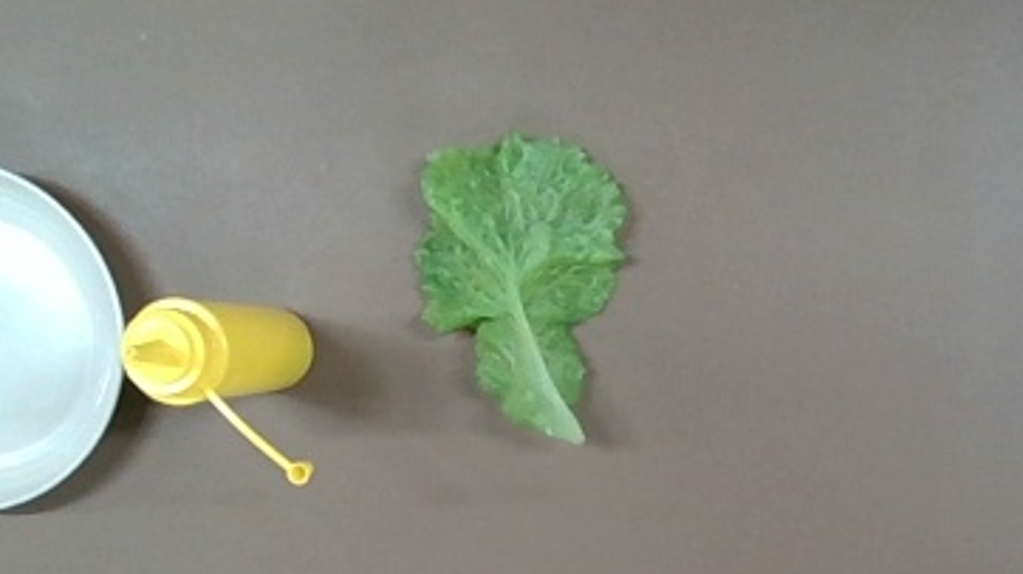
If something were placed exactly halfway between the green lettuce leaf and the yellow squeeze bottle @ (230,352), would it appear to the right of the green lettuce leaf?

no

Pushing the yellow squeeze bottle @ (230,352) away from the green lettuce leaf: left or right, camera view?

left

